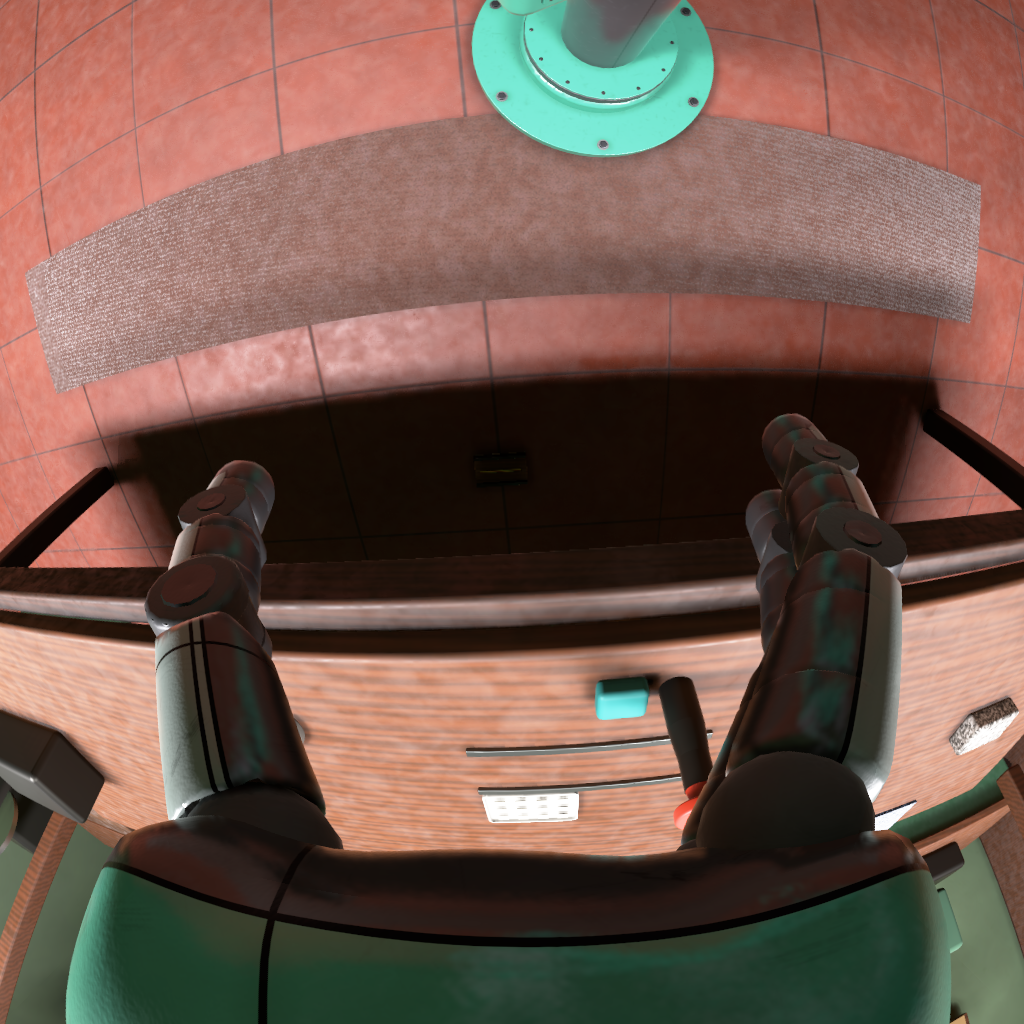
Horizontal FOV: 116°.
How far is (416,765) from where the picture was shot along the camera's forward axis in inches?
26.18

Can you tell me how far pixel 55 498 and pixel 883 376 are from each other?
116.29 inches

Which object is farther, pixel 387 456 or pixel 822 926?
pixel 387 456

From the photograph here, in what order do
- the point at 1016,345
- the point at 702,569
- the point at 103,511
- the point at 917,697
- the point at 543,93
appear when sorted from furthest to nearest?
the point at 103,511, the point at 1016,345, the point at 543,93, the point at 917,697, the point at 702,569

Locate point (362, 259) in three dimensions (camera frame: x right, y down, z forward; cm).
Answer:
(-35.3, -59.7, 105.3)

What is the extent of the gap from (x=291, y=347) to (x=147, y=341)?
0.485m

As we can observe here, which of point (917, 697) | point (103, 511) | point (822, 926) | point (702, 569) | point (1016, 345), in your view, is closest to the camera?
point (822, 926)

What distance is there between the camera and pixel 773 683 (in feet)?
0.167

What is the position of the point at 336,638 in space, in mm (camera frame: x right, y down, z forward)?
(-211, 152, 567)

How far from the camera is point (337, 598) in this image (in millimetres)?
569

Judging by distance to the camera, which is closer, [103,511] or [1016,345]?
[1016,345]

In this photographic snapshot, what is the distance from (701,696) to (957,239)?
1.514m

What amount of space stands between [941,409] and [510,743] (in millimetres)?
1650

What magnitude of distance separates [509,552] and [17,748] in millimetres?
1507

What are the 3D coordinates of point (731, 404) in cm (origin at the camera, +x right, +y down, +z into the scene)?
(58.9, -28.8, 124.3)

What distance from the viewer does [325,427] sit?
1298mm

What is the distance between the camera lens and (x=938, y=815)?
1.448m

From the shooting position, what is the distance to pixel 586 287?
1089 millimetres

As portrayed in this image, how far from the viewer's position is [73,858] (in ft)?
6.437

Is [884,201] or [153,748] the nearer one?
[153,748]

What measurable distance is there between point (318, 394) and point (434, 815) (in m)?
1.043

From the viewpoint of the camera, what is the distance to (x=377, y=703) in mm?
583

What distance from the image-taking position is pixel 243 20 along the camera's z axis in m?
0.685
